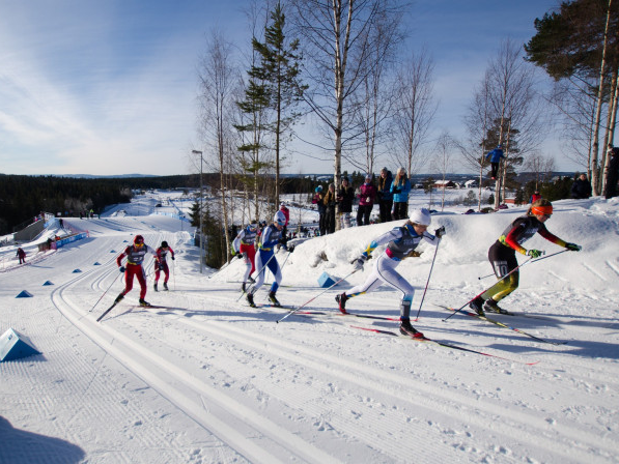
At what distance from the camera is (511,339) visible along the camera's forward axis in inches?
190

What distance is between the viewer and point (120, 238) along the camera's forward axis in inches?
1484

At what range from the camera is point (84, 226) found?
46.6 m

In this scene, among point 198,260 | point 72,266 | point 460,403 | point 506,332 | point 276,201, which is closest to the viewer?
point 460,403

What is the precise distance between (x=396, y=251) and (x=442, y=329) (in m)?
1.37

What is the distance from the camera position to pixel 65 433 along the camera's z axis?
2.46 metres

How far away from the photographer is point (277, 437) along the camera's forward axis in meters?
2.66

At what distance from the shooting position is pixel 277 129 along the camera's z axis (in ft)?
52.0

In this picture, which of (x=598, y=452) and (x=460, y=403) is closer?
(x=598, y=452)

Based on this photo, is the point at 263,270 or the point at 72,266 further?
the point at 72,266

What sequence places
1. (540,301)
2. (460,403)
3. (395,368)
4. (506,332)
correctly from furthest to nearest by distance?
(540,301), (506,332), (395,368), (460,403)

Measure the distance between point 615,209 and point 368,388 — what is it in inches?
335

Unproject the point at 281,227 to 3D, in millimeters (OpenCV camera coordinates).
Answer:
(-629, -105, 7124)

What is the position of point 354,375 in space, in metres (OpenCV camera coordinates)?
(0.46, 1.55, 3.72)

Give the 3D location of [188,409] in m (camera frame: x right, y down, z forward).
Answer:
(-1.11, 1.61, 2.96)

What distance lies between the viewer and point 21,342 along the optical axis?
3790 mm

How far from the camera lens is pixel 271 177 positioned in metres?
25.1

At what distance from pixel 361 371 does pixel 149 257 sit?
91.3ft

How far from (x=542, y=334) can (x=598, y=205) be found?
19.8 ft

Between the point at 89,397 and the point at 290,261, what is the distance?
8499mm

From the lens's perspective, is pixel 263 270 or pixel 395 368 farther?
pixel 263 270

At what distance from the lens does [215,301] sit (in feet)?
24.4

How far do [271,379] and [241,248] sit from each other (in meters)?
5.89
